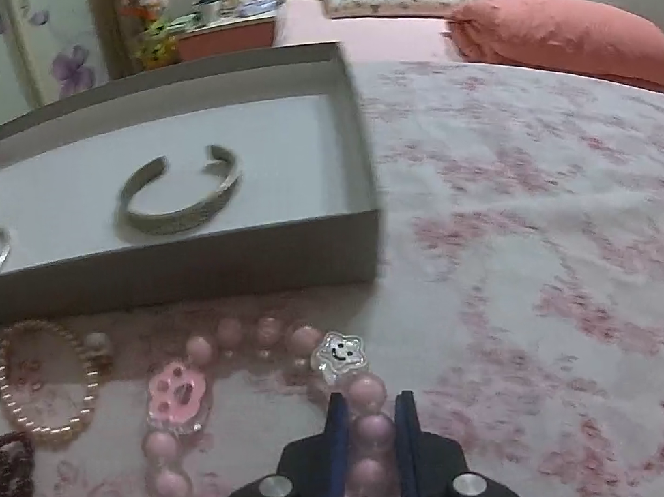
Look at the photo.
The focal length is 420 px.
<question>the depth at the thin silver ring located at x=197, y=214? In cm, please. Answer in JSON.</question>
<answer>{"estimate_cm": 18.1}</answer>
